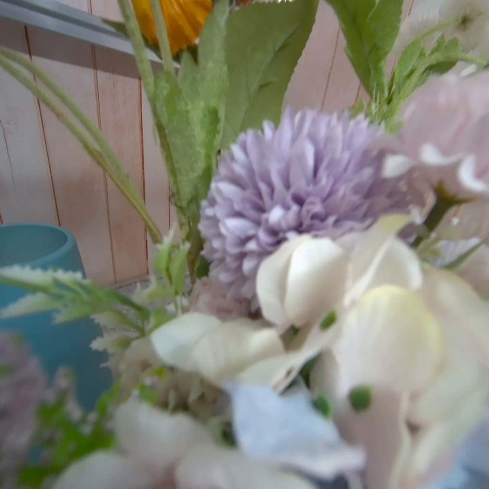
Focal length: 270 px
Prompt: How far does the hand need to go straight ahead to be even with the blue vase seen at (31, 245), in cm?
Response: around 13.7 centimetres

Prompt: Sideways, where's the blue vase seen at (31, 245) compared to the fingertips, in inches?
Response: left by 7.7 inches

